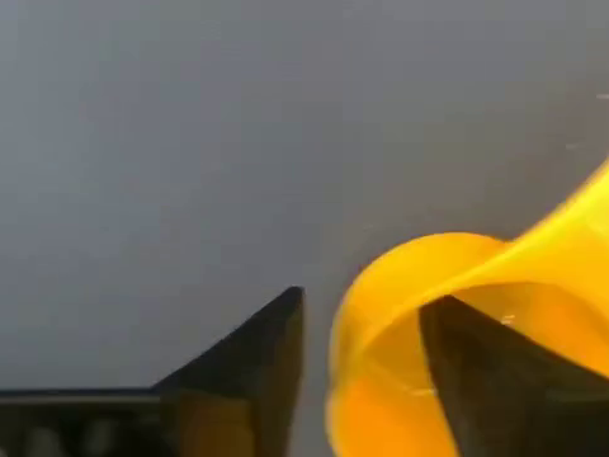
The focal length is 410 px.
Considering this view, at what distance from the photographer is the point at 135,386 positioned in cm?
13.8

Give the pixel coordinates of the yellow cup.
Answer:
(487,268)

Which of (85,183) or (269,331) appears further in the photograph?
(85,183)

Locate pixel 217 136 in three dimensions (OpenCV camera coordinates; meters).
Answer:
(-0.022, -0.024, 0.108)

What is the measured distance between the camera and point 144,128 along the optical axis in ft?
0.349

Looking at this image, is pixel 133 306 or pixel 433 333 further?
pixel 133 306

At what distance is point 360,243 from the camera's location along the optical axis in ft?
0.402

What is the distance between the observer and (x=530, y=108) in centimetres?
11.0

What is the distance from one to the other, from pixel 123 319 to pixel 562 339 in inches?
4.88

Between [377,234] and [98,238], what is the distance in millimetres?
79

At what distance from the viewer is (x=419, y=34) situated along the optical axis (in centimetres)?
10.1

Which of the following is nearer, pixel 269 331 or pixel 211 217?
pixel 269 331

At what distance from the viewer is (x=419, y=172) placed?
115 millimetres

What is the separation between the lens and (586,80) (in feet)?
0.353

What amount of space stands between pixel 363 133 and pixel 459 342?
59 millimetres

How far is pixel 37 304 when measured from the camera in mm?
124

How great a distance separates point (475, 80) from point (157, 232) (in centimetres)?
9.6

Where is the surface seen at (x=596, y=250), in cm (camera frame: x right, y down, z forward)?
(7.0, 0.5, 9.4)
